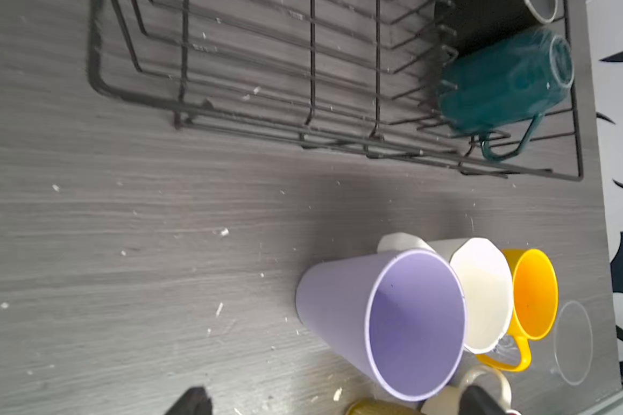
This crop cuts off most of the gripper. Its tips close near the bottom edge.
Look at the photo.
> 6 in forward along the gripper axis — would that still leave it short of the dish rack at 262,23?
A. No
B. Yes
B
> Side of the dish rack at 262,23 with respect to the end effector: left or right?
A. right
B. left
B
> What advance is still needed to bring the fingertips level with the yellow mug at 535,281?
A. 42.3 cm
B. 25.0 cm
B
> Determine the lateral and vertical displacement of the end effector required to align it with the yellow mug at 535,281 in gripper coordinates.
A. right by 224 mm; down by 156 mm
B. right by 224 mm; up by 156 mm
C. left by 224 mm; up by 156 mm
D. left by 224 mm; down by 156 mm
A
